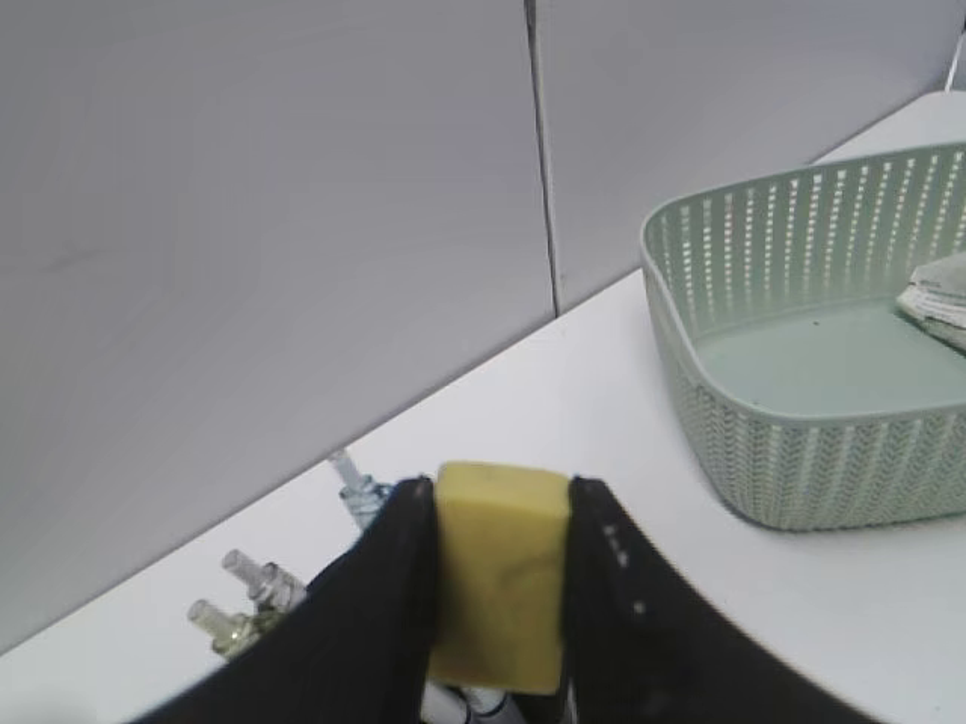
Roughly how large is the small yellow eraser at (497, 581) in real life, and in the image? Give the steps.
True size: about 3.2 cm
Edges: (492, 686), (504, 466)
Apparent size = sqrt((504 - 492)^2 + (686 - 466)^2) = 220 px
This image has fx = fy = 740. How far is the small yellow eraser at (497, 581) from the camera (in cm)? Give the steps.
Depth = focal length * true size / apparent size = 740 * 3.2 / 220 = 10.8 cm
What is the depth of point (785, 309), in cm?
40.3
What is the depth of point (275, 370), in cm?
34.3
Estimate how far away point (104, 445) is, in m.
0.311
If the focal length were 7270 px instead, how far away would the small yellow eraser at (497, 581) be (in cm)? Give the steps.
Depth = focal length * true size / apparent size = 7270 * 3.2 / 220 = 105.7 cm
